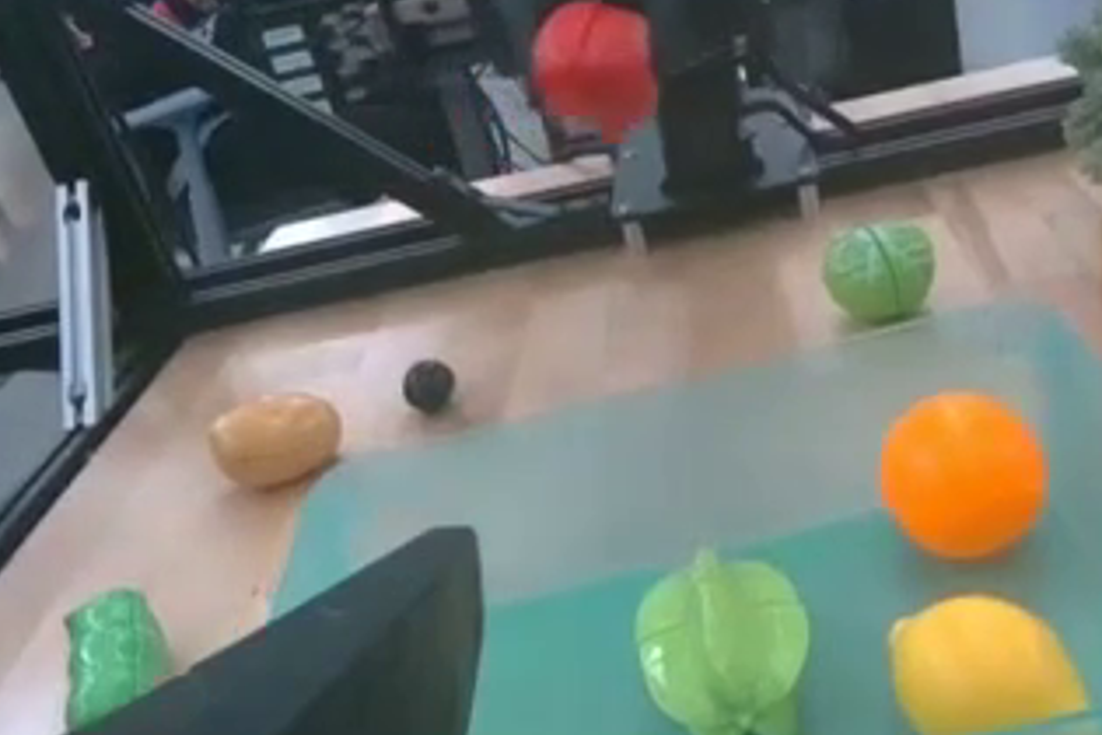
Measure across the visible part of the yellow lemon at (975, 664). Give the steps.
Actual span: about 4.4 cm
Edge pixels: (897, 682), (1061, 646)
Span in pixels = sqrt((1061 - 897)^2 + (682 - 646)^2) = 168 px
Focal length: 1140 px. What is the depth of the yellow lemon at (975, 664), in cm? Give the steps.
Depth = focal length * actual span / span in pixels = 1140 * 4.4 / 168 = 29.9 cm
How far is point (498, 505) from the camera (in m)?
0.391
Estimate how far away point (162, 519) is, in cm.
51.7
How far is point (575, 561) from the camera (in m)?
0.405
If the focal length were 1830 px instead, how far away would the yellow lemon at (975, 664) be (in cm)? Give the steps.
Depth = focal length * actual span / span in pixels = 1830 * 4.4 / 168 = 47.9 cm
